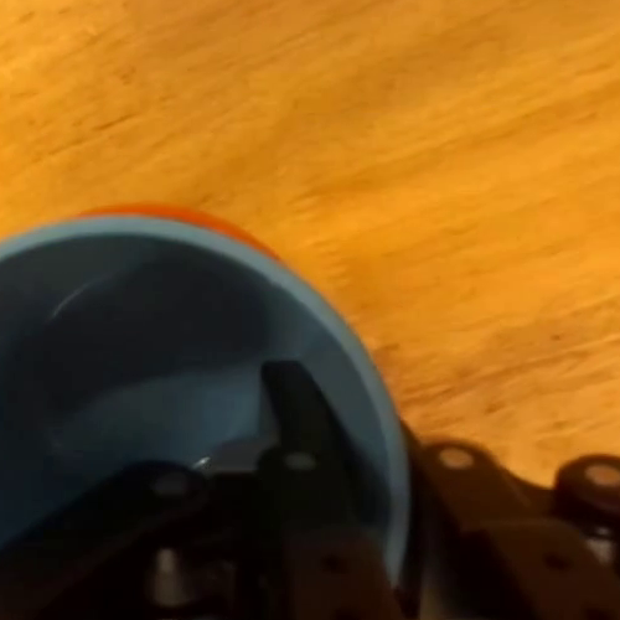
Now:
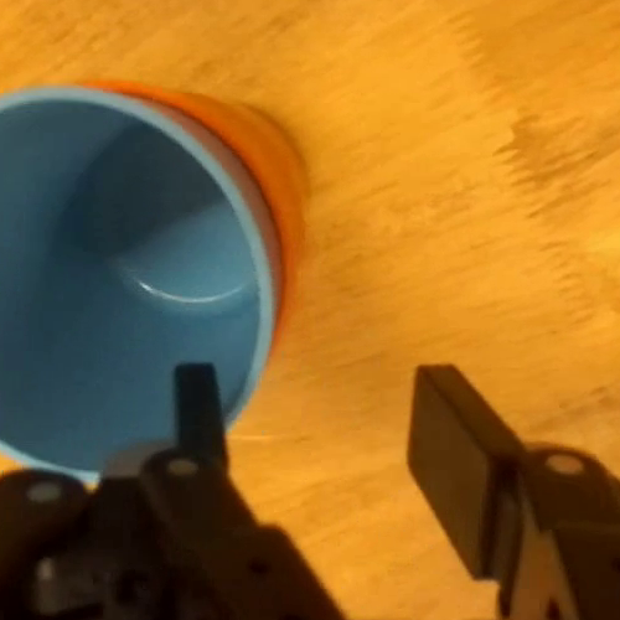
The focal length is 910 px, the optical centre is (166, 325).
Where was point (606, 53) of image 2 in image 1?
[465, 296]
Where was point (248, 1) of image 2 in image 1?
[128, 199]
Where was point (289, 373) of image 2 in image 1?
hidden
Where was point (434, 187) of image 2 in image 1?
hidden
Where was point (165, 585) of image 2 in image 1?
on the gripper
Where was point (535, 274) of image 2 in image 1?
hidden
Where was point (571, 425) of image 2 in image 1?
out of view
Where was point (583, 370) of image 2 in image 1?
hidden
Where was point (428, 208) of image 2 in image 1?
hidden
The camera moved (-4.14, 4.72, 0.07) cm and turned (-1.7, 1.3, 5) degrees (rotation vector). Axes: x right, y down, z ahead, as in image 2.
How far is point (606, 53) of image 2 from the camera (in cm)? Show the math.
Same point in image 1: (465, 296)
Lens distortion: small
Without the rotation = (465, 296) rotated by (1.7, -1.3, -5) degrees = (438, 244)
Parallax in y = 244 − 53 = 191 px
Pixels from centre = 244 − 325 = -81 px
Depth = (focal length × move down − pixels from centre × move ahead) / parallax = (910 × 4.72 − (-81) × 0.07) / 191 = (4295.2 − (-5.67)) / 191 = 4300.87 / 191 = 22.5 cm
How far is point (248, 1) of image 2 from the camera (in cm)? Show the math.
Same point in image 1: (128, 199)
Lens distortion: small
Without the rotation = (128, 199) rotated by (1.7, -1.3, -5) degrees = (95, 176)
Parallax in y = 176 − 1 = 175 px
Pixels from centre = 176 − 325 = -149 px
Depth = (focal length × move down − pixels from centre × move ahead) / parallax = (910 × 4.72 − (-149) × 0.07) / 175 = (4295.2 − (-10.43)) / 175 = 4305.63 / 175 = 24.6 cm
